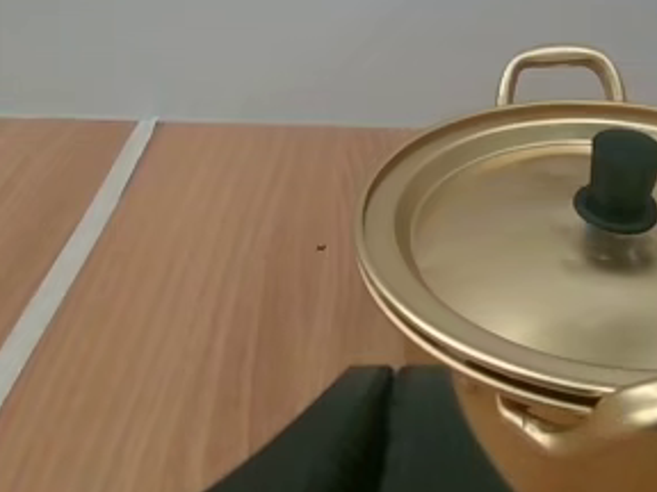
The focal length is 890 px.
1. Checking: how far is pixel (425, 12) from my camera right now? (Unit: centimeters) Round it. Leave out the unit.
45
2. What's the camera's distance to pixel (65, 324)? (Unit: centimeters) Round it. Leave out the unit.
37
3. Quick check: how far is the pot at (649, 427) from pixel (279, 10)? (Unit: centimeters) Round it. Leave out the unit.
33
